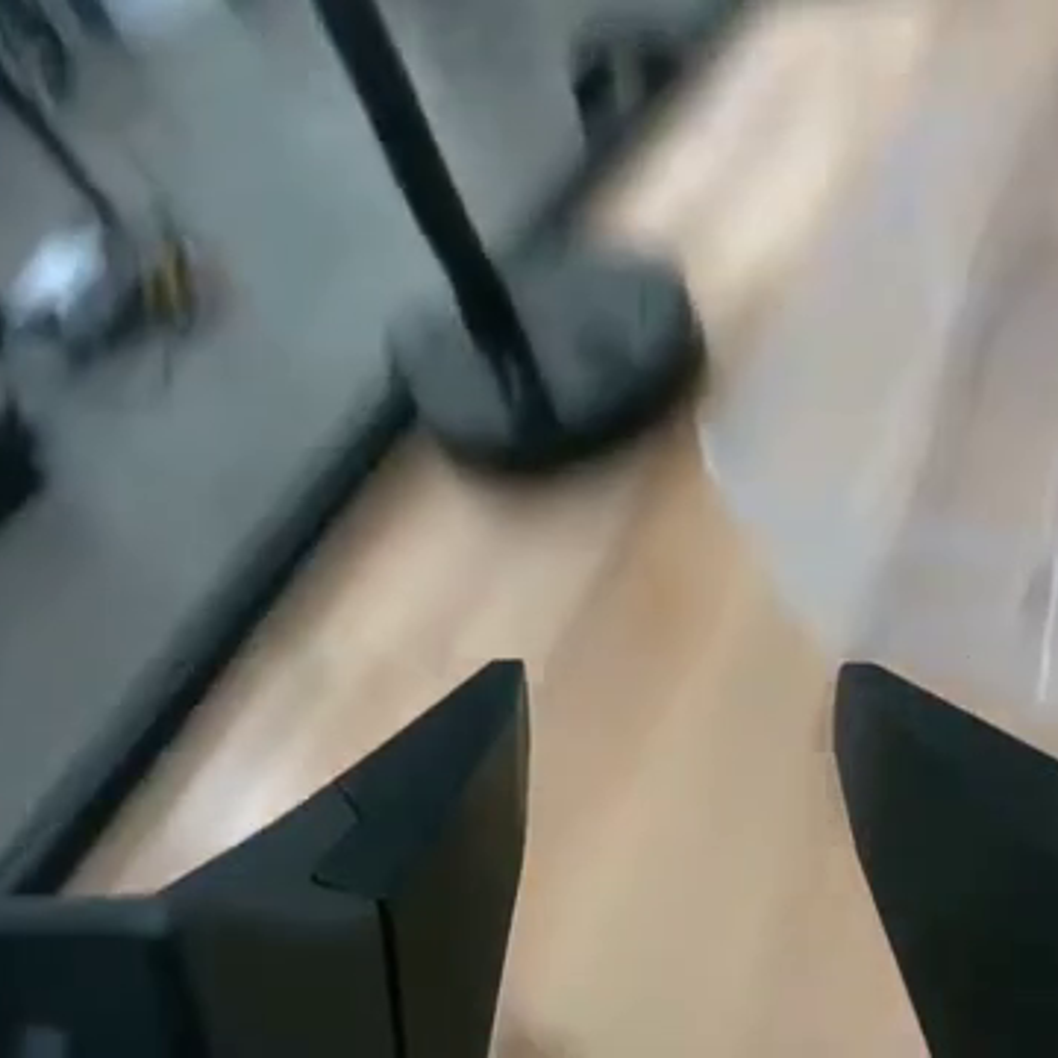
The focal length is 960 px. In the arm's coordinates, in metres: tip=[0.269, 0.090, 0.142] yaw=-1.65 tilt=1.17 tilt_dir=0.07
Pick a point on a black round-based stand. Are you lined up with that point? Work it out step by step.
Black round-based stand: pixel (542, 365)
Going straight down, the gripper lands: below the picture
Error right in the picture ~ -0.072 m
Error up in the picture ~ 0.249 m
Picture right, in the arm's axes = (cos(yaw), sin(yaw)) = (cos(-1.65), sin(-1.65)) = (-0.079, -0.997)
Picture up, in the arm's axes = (-sin(yaw), cos(yaw)) = (0.997, -0.079)
Move = error right * picture right + error up * picture up = -0.072 * (-0.079, -0.997) + 0.249 * (0.997, -0.079) = (0.254, 0.052) m
Goal = tip + move = (0.269, 0.090) + (0.254, 0.052) = (0.523, 0.142) m
Distance to move = sqrt(0.254**2 + 0.052**2) = 0.259 m
Lined up (within 0.02 m)? 0.259 >= 0.02, so no
